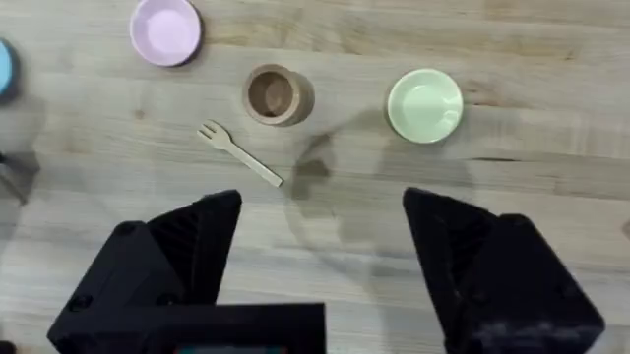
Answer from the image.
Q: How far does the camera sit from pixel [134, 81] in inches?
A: 16 inches
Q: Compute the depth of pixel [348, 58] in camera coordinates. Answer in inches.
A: 16 inches
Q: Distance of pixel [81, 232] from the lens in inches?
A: 17 inches
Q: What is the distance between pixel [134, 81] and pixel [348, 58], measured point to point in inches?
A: 10 inches
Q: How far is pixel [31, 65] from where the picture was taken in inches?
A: 17 inches
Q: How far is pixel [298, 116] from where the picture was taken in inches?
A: 15 inches
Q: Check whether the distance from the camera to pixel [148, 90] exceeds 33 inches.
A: No
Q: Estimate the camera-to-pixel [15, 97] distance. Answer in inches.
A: 17 inches
